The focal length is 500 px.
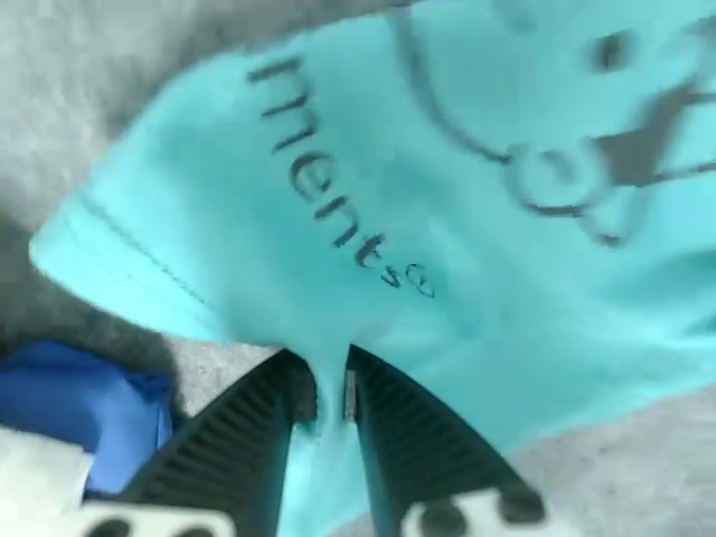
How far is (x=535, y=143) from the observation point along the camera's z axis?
12.9cm

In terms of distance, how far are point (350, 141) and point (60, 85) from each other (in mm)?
77

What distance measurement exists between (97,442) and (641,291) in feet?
0.555

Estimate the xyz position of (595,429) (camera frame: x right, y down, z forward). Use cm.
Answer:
(9.5, 6.3, 20.1)

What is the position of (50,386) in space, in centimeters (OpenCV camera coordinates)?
(-9.1, 3.5, 15.1)

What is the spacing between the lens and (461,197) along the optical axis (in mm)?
137

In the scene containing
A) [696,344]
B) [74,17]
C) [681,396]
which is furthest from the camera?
[681,396]

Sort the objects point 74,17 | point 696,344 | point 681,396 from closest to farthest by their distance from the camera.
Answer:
point 74,17 < point 696,344 < point 681,396

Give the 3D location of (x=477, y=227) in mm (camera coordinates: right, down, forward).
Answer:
(34, -12, 141)

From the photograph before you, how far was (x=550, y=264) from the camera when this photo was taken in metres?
0.145

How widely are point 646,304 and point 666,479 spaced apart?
0.115 m

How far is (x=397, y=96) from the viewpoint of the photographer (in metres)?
0.124

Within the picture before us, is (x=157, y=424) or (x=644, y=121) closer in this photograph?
(x=644, y=121)

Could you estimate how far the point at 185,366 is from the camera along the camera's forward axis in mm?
179

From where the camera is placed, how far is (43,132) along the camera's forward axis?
0.137m

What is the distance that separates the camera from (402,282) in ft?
0.488

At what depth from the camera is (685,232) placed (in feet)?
0.462

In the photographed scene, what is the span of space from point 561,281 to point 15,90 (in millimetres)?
158

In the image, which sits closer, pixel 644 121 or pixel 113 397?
pixel 644 121

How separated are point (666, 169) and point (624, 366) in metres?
0.062

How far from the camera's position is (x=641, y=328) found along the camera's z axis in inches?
5.97

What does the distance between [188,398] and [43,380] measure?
0.161 feet

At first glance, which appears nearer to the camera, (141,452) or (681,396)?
(141,452)
